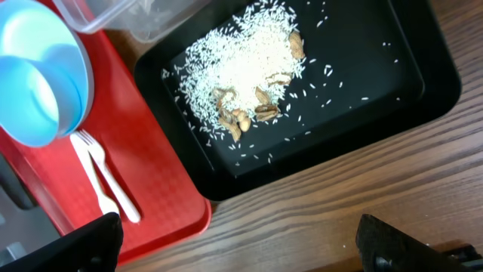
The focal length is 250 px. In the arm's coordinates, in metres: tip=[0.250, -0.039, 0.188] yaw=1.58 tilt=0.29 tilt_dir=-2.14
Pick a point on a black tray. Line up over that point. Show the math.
Black tray: at (411, 87)
Spot straight below the gripper: (281, 121)
Gap right in the picture ~ 0.123 m
Gap up in the picture ~ 0.043 m
Picture right, in the arm's axes = (cos(yaw), sin(yaw)) = (cos(1.58), sin(1.58)) = (-0.009, 1.000)
Picture up, in the arm's axes = (-sin(yaw), cos(yaw)) = (-1.000, -0.009)
Move = gap right * picture right + gap up * picture up = 0.123 * (-0.009, 1.000) + 0.043 * (-1.000, -0.009) = (-0.044, 0.123) m
Target = tip + move = (0.250, -0.039) + (-0.044, 0.123) = (0.206, 0.084) m
Distance to move = sqrt((-0.044)**2 + 0.123**2) = 0.131 m
Lined up before the move (within 0.02 m)? 0.131 >= 0.02, so no
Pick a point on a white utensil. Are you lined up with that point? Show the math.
White utensil: at (96, 150)
Spot straight below the gripper: (281, 121)
Gap right in the picture ~ -0.267 m
Gap up in the picture ~ -0.060 m
Picture right, in the arm's axes = (cos(yaw), sin(yaw)) = (cos(1.58), sin(1.58)) = (-0.009, 1.000)
Picture up, in the arm's axes = (-sin(yaw), cos(yaw)) = (-1.000, -0.009)
Move = gap right * picture right + gap up * picture up = -0.267 * (-0.009, 1.000) + (-0.060) * (-1.000, -0.009) = (0.062, -0.266) m
Target = tip + move = (0.250, -0.039) + (0.062, -0.266) = (0.312, -0.305) m
Distance to move = sqrt(0.062**2 + (-0.266)**2) = 0.273 m
Lined up (within 0.02 m)? 0.273 >= 0.02, so no
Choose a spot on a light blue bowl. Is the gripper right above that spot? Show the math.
Light blue bowl: at (41, 110)
Spot straight below the gripper: (281, 121)
Gap right in the picture ~ -0.360 m
Gap up in the picture ~ -0.006 m, after correcting for the viewing angle (in raw pixels, the point is above the landing spot)
Picture right, in the arm's axes = (cos(yaw), sin(yaw)) = (cos(1.58), sin(1.58)) = (-0.009, 1.000)
Picture up, in the arm's axes = (-sin(yaw), cos(yaw)) = (-1.000, -0.009)
Move = gap right * picture right + gap up * picture up = -0.360 * (-0.009, 1.000) + (-0.006) * (-1.000, -0.009) = (0.009, -0.360) m
Target = tip + move = (0.250, -0.039) + (0.009, -0.360) = (0.259, -0.399) m
Distance to move = sqrt(0.009**2 + (-0.360)**2) = 0.360 m
Lined up (within 0.02 m)? 0.360 >= 0.02, so no
